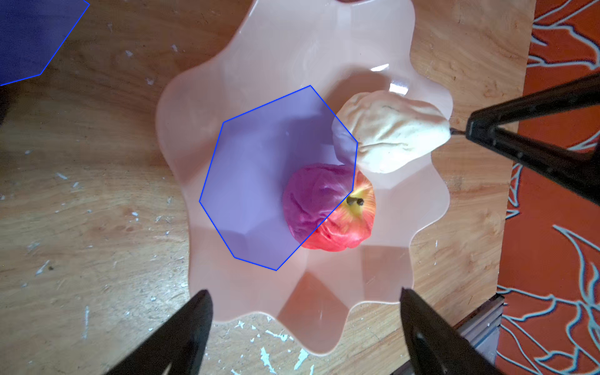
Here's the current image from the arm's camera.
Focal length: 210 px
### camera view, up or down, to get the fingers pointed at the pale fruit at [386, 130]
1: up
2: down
1: up

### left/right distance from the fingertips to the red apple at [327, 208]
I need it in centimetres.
Right by 1.6 centimeters

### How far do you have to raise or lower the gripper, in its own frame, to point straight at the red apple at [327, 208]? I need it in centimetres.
Up by 0.9 centimeters

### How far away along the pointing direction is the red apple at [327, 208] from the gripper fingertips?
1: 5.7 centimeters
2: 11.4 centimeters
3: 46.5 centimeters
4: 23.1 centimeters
1: 5.7 centimeters

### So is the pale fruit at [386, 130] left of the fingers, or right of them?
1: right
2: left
1: right

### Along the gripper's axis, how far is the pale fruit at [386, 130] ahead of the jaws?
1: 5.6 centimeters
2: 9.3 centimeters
2: 9.3 centimeters

